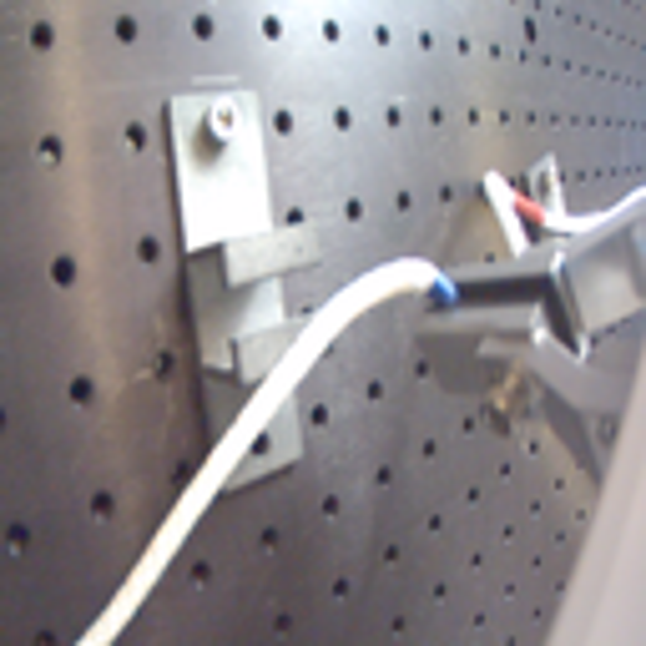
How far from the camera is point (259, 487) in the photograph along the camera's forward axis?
0.526 feet

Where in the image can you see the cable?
(280, 381)

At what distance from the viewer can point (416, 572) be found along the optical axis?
20.1cm

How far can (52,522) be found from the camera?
12.3cm

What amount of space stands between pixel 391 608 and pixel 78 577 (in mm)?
118

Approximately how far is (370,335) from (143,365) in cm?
8.1

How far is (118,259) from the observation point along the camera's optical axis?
135mm

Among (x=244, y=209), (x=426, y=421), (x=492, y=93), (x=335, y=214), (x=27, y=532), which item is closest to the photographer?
(x=27, y=532)

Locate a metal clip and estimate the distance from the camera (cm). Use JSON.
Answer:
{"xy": [234, 254], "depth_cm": 12.5}

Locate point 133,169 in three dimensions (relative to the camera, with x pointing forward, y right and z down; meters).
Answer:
(0.136, -0.053, -0.032)

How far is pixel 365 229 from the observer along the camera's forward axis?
18.4 cm

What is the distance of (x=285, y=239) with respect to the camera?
0.133 metres

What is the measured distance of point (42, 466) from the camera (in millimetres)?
122

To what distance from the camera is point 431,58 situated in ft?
0.672

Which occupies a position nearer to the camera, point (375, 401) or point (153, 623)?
point (153, 623)

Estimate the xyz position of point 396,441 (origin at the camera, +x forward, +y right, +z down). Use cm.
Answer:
(19.4, 2.5, 3.2)

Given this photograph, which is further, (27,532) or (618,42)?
(618,42)

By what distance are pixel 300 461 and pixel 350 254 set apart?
0.180 feet

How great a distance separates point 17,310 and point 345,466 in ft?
0.365
